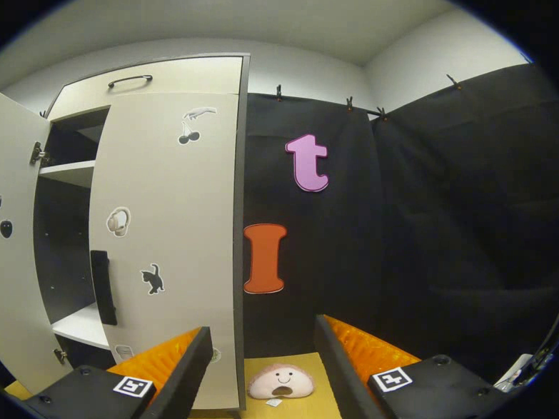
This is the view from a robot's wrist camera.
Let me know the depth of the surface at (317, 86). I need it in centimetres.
Roughly 153.6 centimetres
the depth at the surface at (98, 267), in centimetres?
Roughly 29.2 centimetres
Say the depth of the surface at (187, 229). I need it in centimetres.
Roughly 36.2 centimetres
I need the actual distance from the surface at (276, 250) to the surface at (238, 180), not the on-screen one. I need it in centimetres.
Roughly 53.0 centimetres
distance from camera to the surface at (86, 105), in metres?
Roughly 0.343 metres
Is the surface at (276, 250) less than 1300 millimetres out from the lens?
Yes
